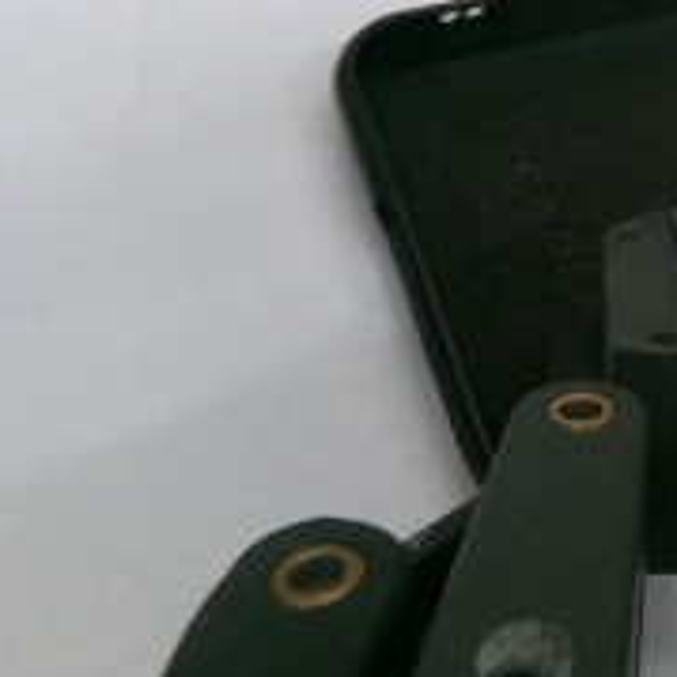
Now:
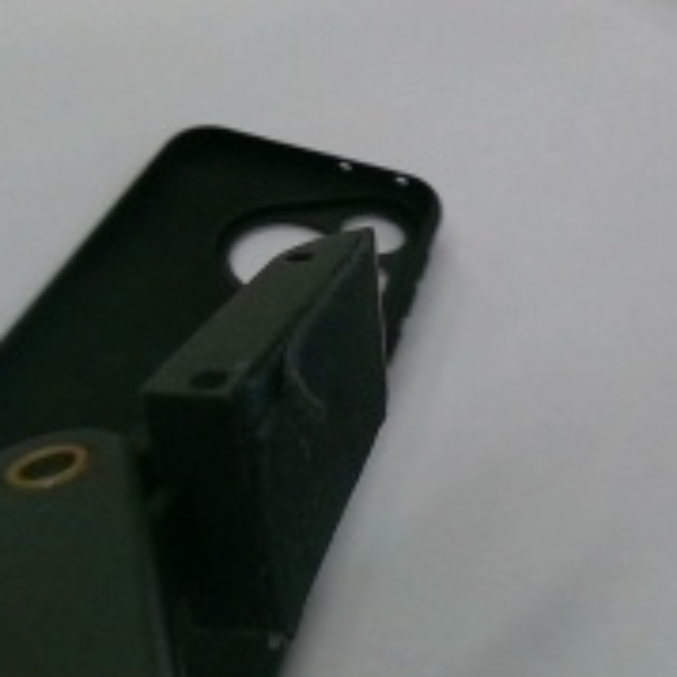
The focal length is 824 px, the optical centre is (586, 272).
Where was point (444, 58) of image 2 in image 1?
out of view
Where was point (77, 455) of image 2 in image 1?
on the gripper
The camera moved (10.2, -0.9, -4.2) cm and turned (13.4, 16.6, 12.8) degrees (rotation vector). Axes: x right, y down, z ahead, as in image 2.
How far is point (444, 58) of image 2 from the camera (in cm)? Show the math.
Match in image 1: out of view, so can't triangulate
Depth by eye ≈ 31.2 cm
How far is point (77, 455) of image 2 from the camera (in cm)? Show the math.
Match in image 1: it moves with the camera, so can't triangulate
Depth by eye ≈ 6.6 cm
